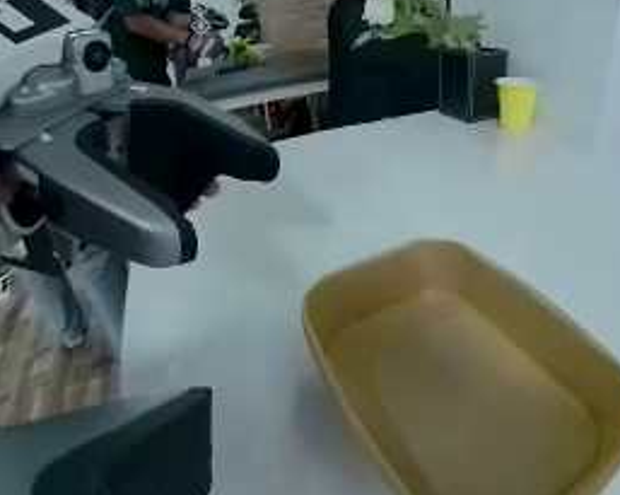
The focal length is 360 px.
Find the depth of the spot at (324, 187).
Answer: About 0.430 meters.
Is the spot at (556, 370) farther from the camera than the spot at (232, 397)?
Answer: No.
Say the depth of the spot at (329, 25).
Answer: About 1.058 meters.
